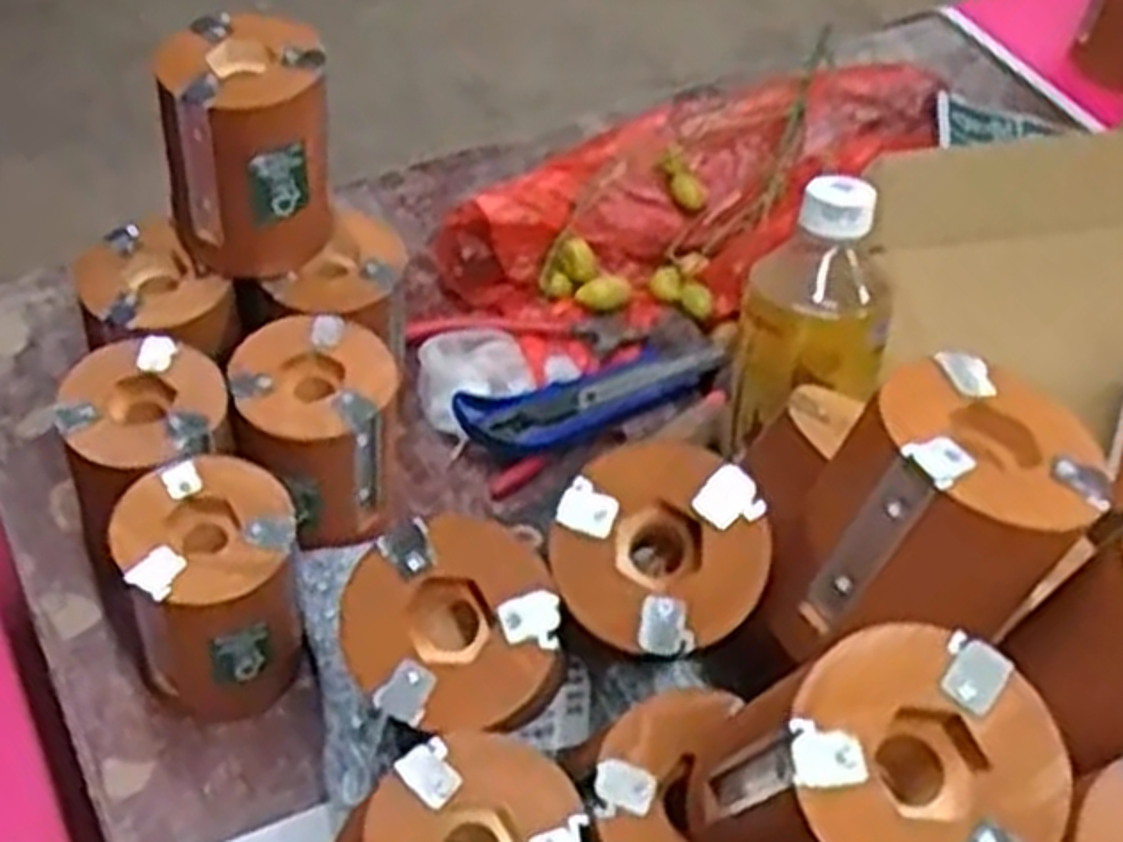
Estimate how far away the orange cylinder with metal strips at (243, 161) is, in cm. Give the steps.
Opposite edges: (236, 13), (252, 279)
Physical size across the line of sight ≈ 12.9 cm
Size in the image = √((252 − 236)² + (279 − 13)²) = 266 px
Focal length ≈ 1400 px
Depth = focal length × physical size / size in the image = 1400 × 12.9 / 266 = 67.9 cm
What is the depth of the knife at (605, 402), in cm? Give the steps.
Opposite edges: (454, 418), (725, 361)
Physical size across the line of sight ≈ 14.7 cm
Size in the image = √((725 − 454)² + (418 − 361)²) = 277 px
Depth = focal length × physical size / size in the image = 1400 × 14.7 / 277 = 74.3 cm
